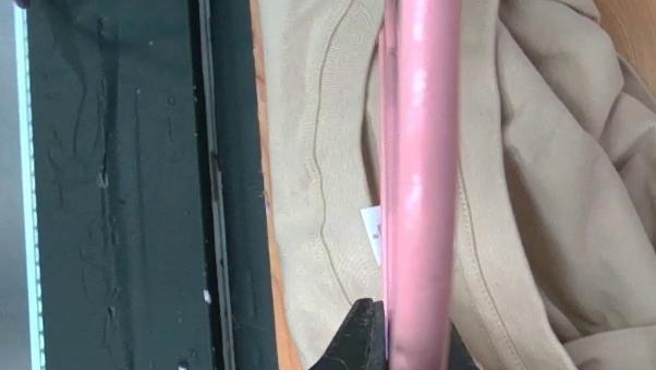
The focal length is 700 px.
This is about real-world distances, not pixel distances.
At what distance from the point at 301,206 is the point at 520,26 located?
119 mm

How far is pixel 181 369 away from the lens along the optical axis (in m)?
0.40

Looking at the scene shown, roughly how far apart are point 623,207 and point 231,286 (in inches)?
8.72

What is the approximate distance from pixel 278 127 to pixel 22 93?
0.737ft

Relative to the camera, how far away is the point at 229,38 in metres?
0.42

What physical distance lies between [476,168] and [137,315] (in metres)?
0.24

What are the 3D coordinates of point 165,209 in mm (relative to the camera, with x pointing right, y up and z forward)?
(-92, -15, 418)

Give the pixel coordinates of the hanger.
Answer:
(421, 104)

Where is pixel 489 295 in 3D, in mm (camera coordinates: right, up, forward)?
(61, -41, 256)

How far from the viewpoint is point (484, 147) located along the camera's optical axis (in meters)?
0.27

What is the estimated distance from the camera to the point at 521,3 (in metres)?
0.28

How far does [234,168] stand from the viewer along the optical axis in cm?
40.7

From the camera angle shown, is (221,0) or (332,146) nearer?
(332,146)

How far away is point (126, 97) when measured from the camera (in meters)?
0.44

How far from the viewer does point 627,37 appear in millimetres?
320

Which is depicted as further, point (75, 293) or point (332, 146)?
point (75, 293)

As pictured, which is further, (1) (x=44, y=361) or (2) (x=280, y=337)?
(1) (x=44, y=361)

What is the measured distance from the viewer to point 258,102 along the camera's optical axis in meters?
0.40
